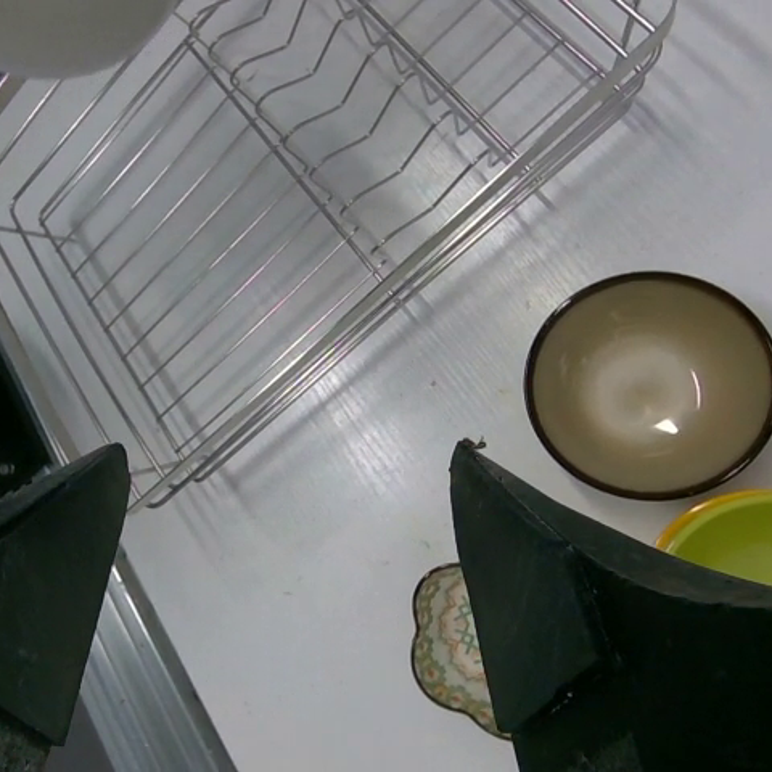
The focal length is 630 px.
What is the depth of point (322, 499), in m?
0.440
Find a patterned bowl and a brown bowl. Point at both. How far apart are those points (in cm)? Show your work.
Patterned bowl: at (449, 652), depth ≈ 38.3 cm
Brown bowl: at (653, 383), depth ≈ 35.1 cm
Gap across the image ≈ 19.5 cm
Depth gap = 38.3 - 35.1 = 3.2 cm
Straight-line distance = √(gap across the image² + depth gap²) = √(19.5² + 3.2²) = 19.8 cm
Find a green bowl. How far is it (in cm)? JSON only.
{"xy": [747, 555], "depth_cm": 29.3}
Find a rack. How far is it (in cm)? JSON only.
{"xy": [312, 177], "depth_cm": 45.9}
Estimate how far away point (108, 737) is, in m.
0.502
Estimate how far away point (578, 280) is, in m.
0.379
